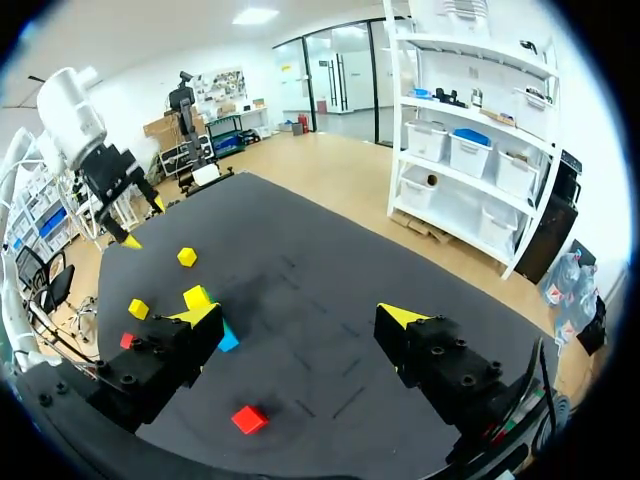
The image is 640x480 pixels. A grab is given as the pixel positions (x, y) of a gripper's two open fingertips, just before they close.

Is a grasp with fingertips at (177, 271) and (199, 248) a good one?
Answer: Yes

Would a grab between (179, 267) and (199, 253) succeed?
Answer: Yes

